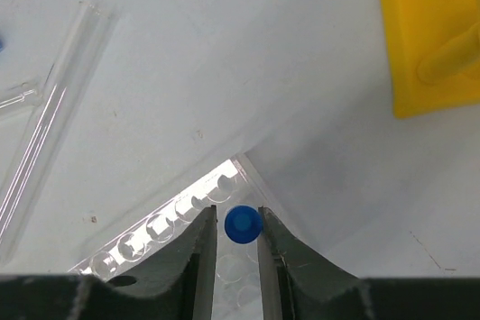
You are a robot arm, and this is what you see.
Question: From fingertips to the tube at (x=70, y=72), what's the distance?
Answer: 147 mm

